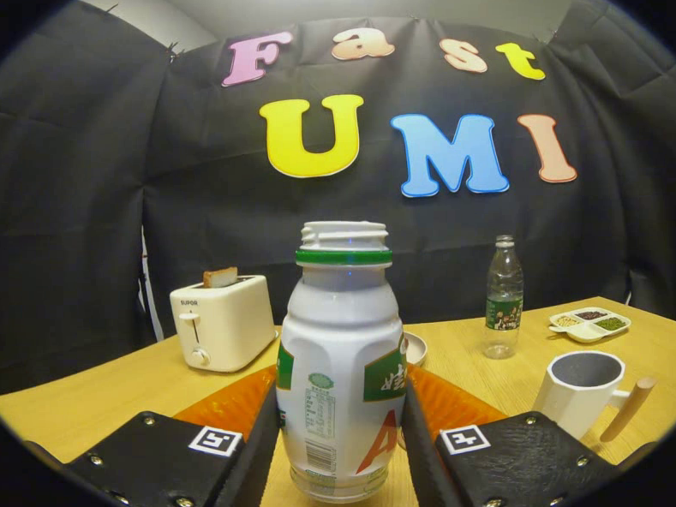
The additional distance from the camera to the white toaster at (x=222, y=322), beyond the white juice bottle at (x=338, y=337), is 0.284 metres.
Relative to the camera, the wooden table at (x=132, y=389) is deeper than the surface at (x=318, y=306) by 0.182 metres.
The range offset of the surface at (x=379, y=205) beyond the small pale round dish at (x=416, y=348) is 0.353 metres.
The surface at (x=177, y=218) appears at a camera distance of 0.770 metres.
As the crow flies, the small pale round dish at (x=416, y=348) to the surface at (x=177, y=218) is 0.778 metres.
